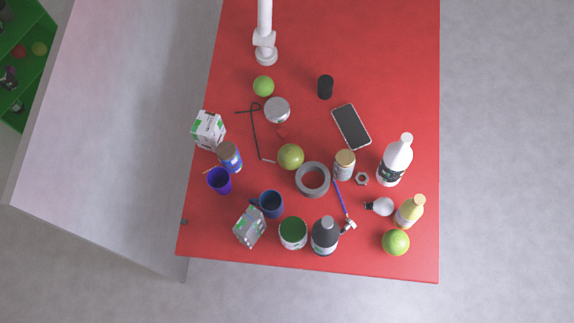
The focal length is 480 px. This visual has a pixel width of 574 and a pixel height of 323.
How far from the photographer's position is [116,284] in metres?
2.351

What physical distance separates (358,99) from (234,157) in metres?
0.478

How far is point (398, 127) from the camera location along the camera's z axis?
5.130 feet

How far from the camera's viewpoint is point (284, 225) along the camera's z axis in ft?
4.427

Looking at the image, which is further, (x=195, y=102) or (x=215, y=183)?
(x=195, y=102)

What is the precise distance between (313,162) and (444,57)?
160.2 centimetres

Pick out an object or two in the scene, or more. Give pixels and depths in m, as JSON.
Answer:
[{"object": "box", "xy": [250, 226], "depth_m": 1.283}, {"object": "block", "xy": [282, 132], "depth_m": 1.538}, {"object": "bulb", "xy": [380, 206], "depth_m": 1.420}, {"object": "phone", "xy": [351, 127], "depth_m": 1.561}]

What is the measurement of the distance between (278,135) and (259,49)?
30.5cm

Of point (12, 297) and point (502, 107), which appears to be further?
point (502, 107)

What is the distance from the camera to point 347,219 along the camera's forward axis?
1.430 metres

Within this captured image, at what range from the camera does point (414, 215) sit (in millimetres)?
1304

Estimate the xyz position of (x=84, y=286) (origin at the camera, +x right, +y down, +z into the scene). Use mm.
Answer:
(-998, 614, 2355)

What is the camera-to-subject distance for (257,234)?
55.38 inches

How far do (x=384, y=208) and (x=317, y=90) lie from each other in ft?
1.484

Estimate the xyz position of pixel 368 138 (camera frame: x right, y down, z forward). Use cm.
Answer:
(26.4, -7.6, 154.5)

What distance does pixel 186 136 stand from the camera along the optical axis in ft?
6.964

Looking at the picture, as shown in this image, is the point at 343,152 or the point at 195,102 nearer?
the point at 343,152

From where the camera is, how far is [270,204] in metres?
1.485
